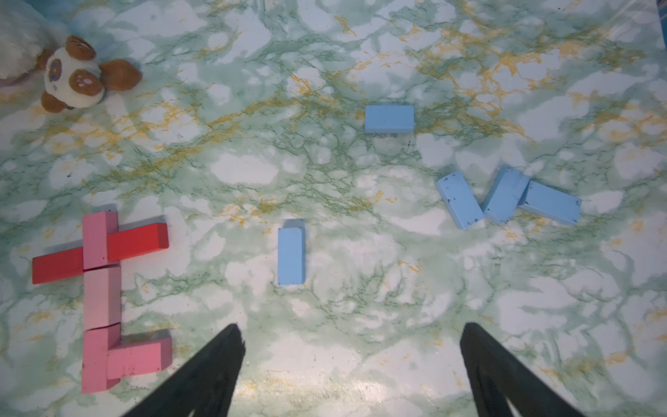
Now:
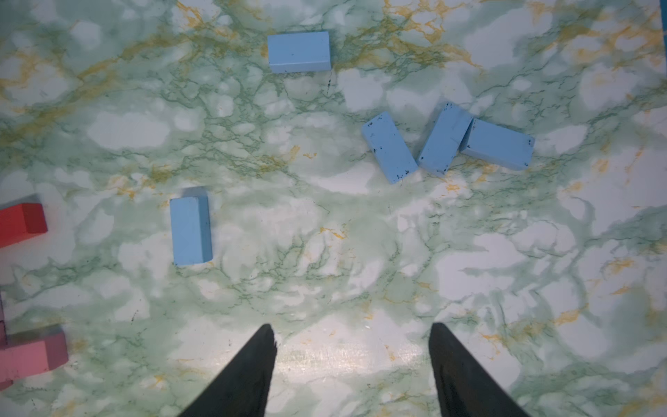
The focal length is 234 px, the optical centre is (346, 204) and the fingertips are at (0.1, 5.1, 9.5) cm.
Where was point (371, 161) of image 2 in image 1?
[443, 208]
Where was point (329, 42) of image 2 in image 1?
[414, 114]
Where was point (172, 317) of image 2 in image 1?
[266, 330]
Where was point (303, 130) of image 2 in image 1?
[386, 178]
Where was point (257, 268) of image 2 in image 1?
[342, 292]
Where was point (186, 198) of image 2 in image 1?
[292, 228]
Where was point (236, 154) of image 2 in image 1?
[331, 195]
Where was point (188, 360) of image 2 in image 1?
[277, 371]
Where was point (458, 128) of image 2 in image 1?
[517, 187]
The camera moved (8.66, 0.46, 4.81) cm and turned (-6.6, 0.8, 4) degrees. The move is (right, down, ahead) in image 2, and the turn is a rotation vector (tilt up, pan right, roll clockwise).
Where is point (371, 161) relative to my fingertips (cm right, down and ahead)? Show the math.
Same point in image 1: (443, 208)
Lens distortion: small
Without the rotation = (443, 208) rotated by (6.6, -0.8, -4) degrees = (439, 174)
Shift in x = 439 - 371 = 68 px
Pixels from centre = 439 - 346 = 93 px
Depth = (focal length * move right - pixels from centre * move ahead) / shift = (234 * 8.66 - 93 * 4.81) / 68 = (2026.44 - 447.33) / 68 = 1579.11 / 68 = 23.2 cm
Right of the camera ~ 2.5 cm
Down from the camera ~ -4.0 cm
From the fingertips = (right, down, depth) - fingertips = (2.5, -4.0, 23.2) - (0.1, 5.1, 9.5) = (2.4, -9.1, 13.7) cm
Between the fingers? no
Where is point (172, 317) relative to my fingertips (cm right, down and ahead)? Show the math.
Same point in image 1: (266, 330)
Lens distortion: small
Without the rotation = (266, 330) rotated by (6.6, -0.8, -4) degrees = (274, 303)
Shift in x = 274 - 172 = 102 px
Pixels from centre = 274 - 346 = -72 px
Depth = (focal length * move right - pixels from centre * move ahead) / shift = (234 * 8.66 - (-72) * 4.81) / 102 = (2026.44 - (-346.32)) / 102 = 2372.76 / 102 = 23.3 cm
Right of the camera ~ -17.4 cm
Down from the camera ~ 10.6 cm
From the fingertips = (right, down, depth) - fingertips = (-17.4, 10.6, 23.3) - (0.1, 5.1, 9.5) = (-17.5, 5.5, 13.8) cm
Between the fingers? no
